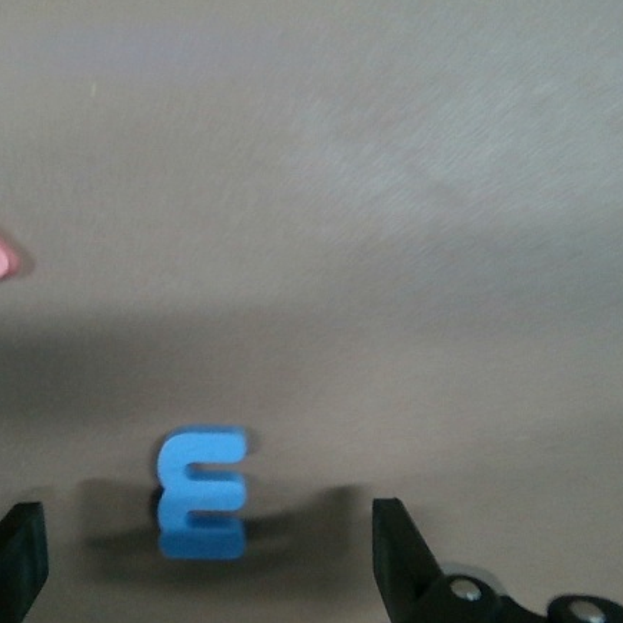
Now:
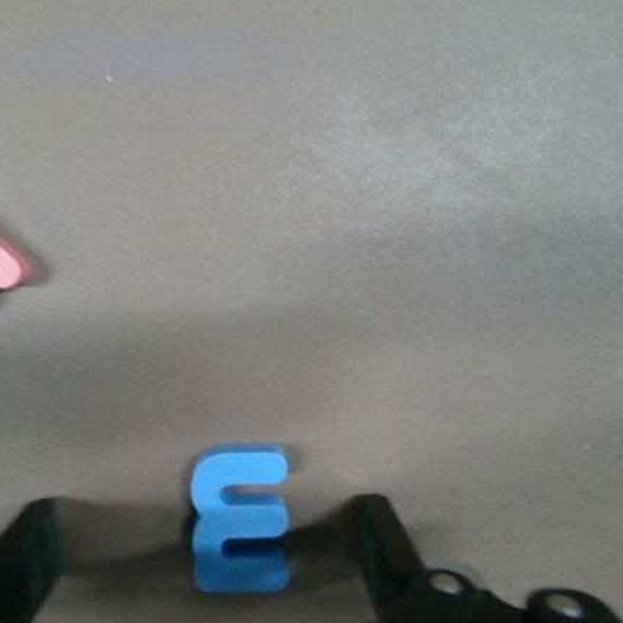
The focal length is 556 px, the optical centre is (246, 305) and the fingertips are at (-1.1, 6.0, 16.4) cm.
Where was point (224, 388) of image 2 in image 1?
[190, 376]
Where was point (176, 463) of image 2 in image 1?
[147, 441]
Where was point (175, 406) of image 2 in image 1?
[146, 390]
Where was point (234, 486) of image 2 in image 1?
[196, 463]
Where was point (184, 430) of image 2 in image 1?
[154, 412]
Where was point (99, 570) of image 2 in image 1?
[74, 536]
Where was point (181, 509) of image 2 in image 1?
[149, 482]
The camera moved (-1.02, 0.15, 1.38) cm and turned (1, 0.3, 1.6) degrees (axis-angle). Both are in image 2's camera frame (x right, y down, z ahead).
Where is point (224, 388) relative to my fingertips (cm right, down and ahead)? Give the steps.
Match in image 1: (190, 376)
Lens distortion: small
Without the rotation = (190, 376) rotated by (-1, -0.3, -1.6) degrees = (189, 388)
Parallax in x = 189 - 224 = -35 px
Pixels from centre = 189 - 246 = -57 px
Depth = (focal length * move right - pixels from centre * move ahead) / parallax = (556 * (-1.02) - (-57) * 1.38) / (-35) = (-567.12 - (-78.66)) / (-35) = -488.46 / (-35) = 14.0 cm
Right of the camera = (x - centre x) * depth / focal length = (224 - 246) * 14.0 / 556 = -0.6 cm
Down from the camera = (y - centre y) * depth / focal length = (388 - 305) * 14.0 / 556 = 2.1 cm
From the fingertips = (right, down, depth) - fingertips = (-0.6, 2.1, 14.0) - (-1.1, 6.0, 16.4) = (0.5, -3.9, -2.4) cm
Would closing now pinch that exact spot? no
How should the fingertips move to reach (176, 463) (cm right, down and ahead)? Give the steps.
Match in image 1: (147, 441)
Lens distortion: small
Without the rotation = (147, 441) rotated by (-1, -0.3, -1.6) degrees = (148, 454)
Parallax in x = 148 - 176 = -28 px
Pixels from centre = 148 - 246 = -98 px
Depth = (focal length * move right - pixels from centre * move ahead) / parallax = (556 * (-1.02) - (-98) * 1.38) / (-28) = (-567.12 - (-135.24)) / (-28) = -431.88 / (-28) = 15.4 cm
Right of the camera = (x - centre x) * depth / focal length = (176 - 246) * 15.4 / 556 = -1.9 cm
Down from the camera = (y - centre y) * depth / focal length = (463 - 305) * 15.4 / 556 = 4.4 cm
From the fingertips = (right, down, depth) - fingertips = (-1.9, 4.4, 15.4) - (-1.1, 6.0, 16.4) = (-0.8, -1.6, -1.0) cm
Would closing now pinch that exact spot? maybe
